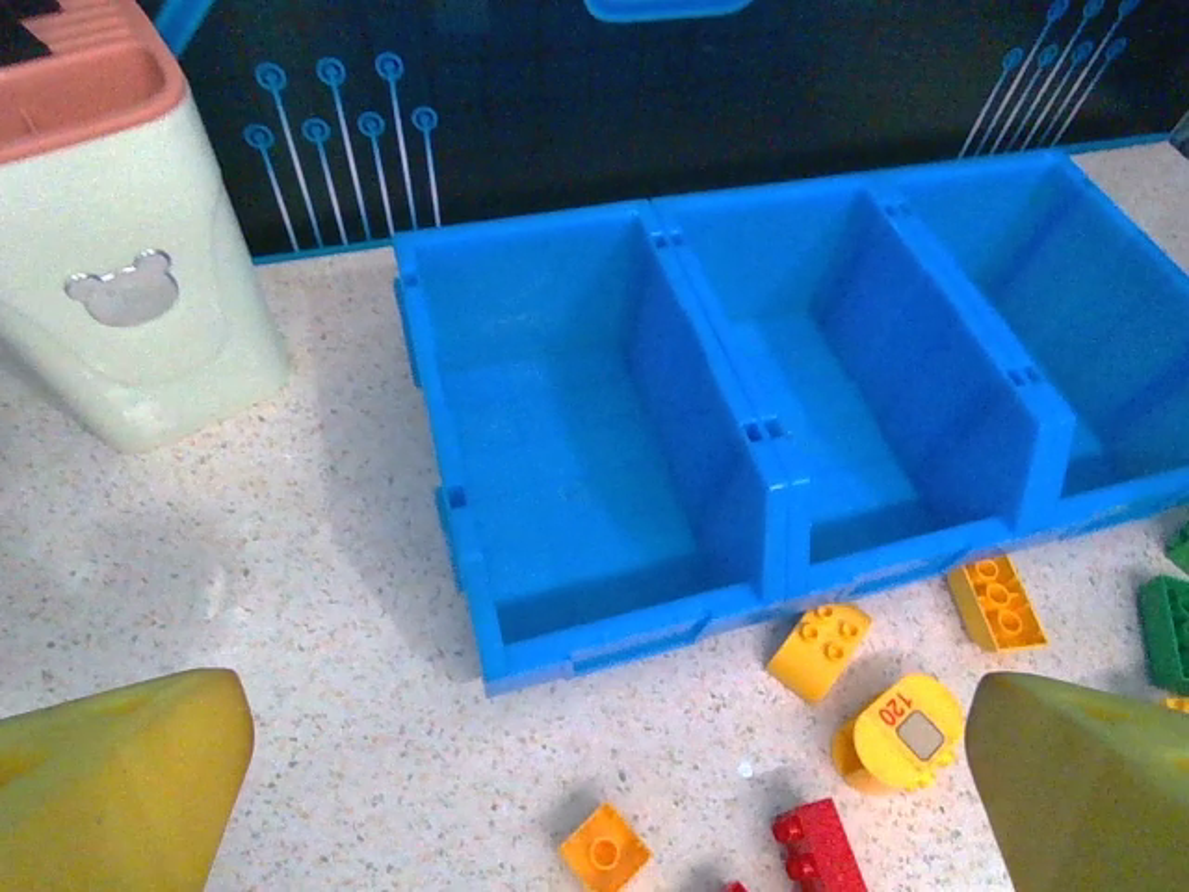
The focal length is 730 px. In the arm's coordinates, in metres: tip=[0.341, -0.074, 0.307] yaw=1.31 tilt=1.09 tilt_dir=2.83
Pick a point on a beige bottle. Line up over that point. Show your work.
Beige bottle: at (114, 261)
Going straight down, the gripper lands at: (541, 880)
Gap right in the picture ≈ -0.218 m
Gap up in the picture ≈ 0.236 m
Picture right, in the arm's axes = (cos(yaw), sin(yaw)) = (cos(1.31), sin(1.31)) = (0.258, 0.966)
Picture up, in the arm's axes = (-sin(yaw), cos(yaw)) = (-0.966, 0.258)
Move = gap right × picture right + gap up × picture up = -0.218 × (0.258, 0.966) + 0.236 × (-0.966, 0.258) = (-0.284, -0.150) m
Goal = tip + move = (0.341, -0.074) + (-0.284, -0.150) = (0.057, -0.224) m
Distance to move = √((-0.284)² + (-0.150)²) = 0.321 m
Lined up before moving (within 0.02 m)? 0.321 ≥ 0.02, so no
